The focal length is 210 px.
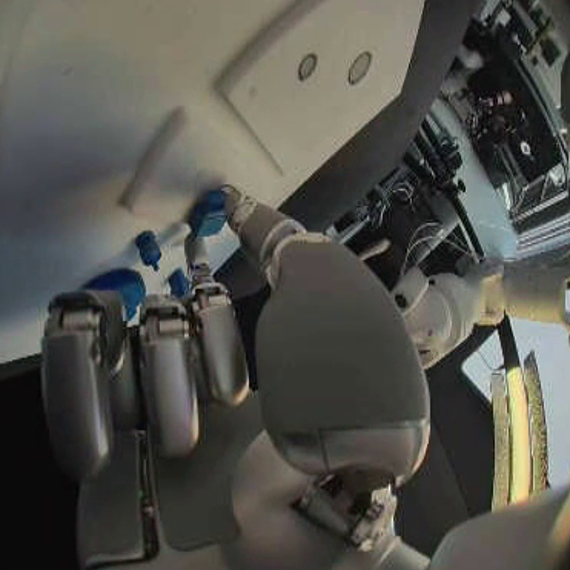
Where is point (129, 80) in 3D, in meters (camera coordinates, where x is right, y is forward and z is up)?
(-0.052, 0.045, 0.058)

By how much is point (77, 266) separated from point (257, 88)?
0.431 feet

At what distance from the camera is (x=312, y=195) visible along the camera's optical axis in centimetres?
27.7

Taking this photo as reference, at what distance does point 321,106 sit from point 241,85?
71 mm

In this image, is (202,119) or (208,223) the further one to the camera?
(208,223)

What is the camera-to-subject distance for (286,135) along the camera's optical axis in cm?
12.5

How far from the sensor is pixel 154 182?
0.267 ft

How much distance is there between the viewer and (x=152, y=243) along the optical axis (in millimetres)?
115

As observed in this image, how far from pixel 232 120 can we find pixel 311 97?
0.168 feet

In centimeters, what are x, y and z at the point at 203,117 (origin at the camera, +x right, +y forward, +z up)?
(-3.7, 8.0, 6.4)

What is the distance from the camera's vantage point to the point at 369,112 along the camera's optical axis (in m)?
0.174

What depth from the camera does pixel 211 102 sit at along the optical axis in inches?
3.01

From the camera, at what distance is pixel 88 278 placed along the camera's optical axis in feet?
0.322

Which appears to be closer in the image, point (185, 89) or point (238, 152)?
point (185, 89)

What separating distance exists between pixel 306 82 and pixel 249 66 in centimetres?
4.0

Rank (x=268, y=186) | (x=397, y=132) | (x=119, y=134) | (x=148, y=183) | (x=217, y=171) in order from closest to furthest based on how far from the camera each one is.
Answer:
(x=119, y=134) < (x=148, y=183) < (x=217, y=171) < (x=268, y=186) < (x=397, y=132)

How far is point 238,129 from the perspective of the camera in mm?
101

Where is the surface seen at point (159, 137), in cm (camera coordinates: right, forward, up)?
(-5.4, 7.1, 5.3)

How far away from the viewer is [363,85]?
126 millimetres

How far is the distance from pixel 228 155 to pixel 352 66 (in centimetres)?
9.4

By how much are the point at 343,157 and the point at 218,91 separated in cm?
20.2

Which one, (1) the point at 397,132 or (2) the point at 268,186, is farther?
(1) the point at 397,132

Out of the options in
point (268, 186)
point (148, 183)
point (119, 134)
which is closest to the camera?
point (119, 134)
